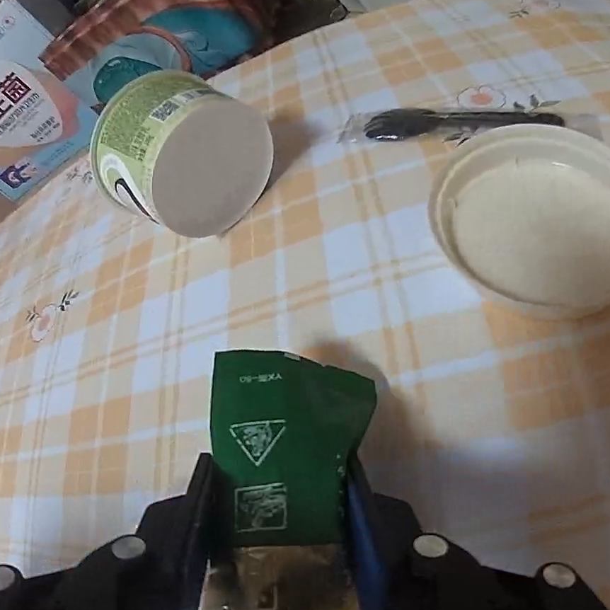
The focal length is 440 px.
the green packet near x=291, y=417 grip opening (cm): 4
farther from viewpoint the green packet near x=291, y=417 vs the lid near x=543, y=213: lid
